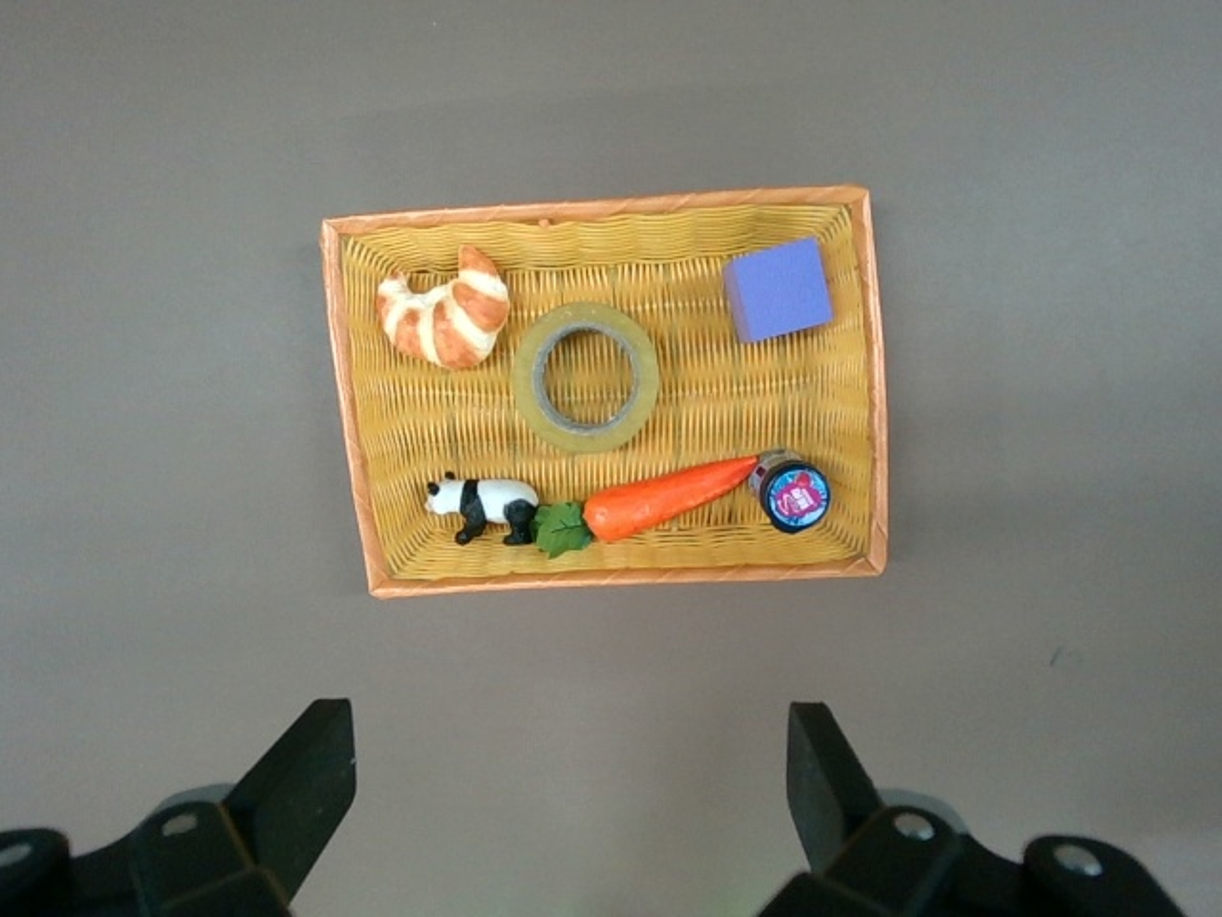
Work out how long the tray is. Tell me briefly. The object referred to as the tray is roughly 40.2cm long.
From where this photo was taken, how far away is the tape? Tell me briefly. Seen from the camera, the tape lies at a depth of 56.4cm.
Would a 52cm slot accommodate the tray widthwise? Yes.
